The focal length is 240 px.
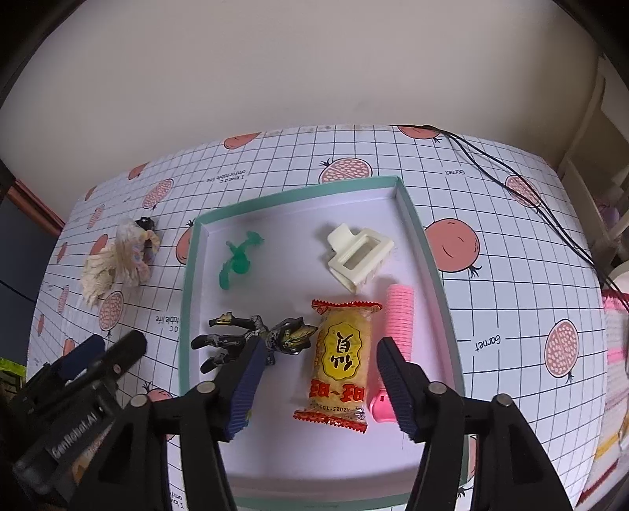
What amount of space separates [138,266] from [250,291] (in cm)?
15.7

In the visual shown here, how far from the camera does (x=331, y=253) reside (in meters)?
0.233

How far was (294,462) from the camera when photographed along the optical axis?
0.162m

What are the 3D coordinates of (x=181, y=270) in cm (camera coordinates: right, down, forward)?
(-16.7, -0.9, 26.2)

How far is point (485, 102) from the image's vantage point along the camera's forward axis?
0.259 meters

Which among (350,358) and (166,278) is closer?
(350,358)

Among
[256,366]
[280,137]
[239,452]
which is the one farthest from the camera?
[280,137]

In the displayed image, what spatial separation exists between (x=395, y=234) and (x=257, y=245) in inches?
5.64

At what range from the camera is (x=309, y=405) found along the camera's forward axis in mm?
165

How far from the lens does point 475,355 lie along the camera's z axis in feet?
0.572

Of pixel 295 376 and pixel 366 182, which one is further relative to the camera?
pixel 366 182

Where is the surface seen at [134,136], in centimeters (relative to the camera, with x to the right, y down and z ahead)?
(-44.9, -34.4, 38.2)

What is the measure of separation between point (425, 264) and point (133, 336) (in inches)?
9.34

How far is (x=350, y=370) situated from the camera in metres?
0.164

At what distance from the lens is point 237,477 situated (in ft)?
0.519

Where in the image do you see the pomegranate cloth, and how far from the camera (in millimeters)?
[511, 275], 195 millimeters

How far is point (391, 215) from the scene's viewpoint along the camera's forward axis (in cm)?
24.1

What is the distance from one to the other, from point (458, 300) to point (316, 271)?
139 mm
